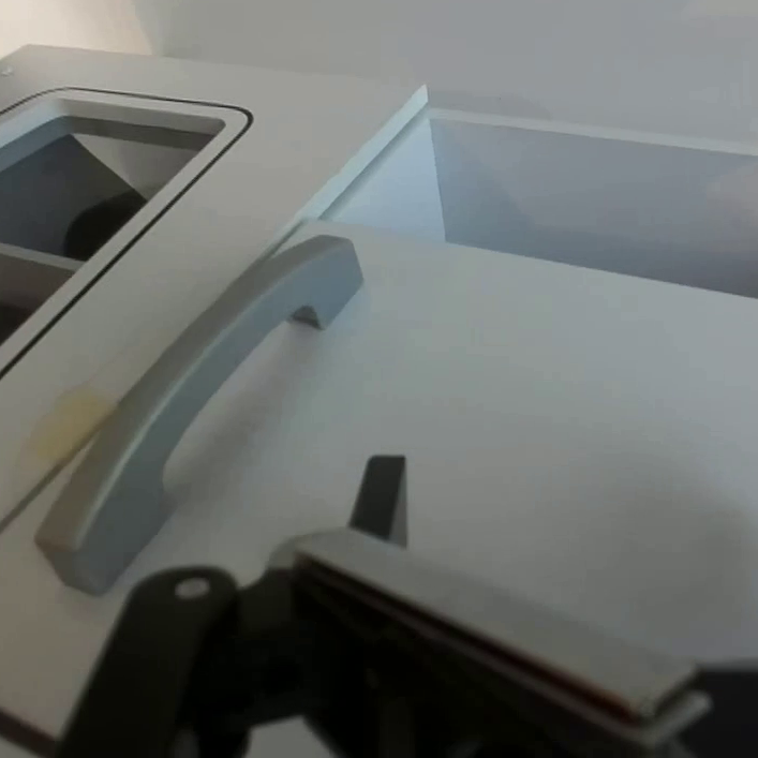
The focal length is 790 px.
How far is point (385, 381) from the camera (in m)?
0.23
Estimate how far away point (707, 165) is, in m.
0.32
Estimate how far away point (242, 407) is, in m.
0.23
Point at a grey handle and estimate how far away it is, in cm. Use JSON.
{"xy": [157, 435], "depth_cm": 19.6}
